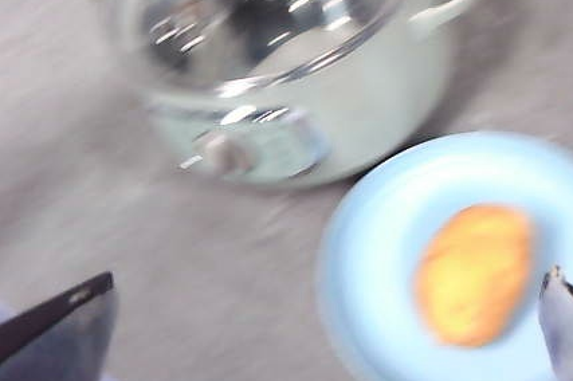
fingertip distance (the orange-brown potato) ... 23.0 cm
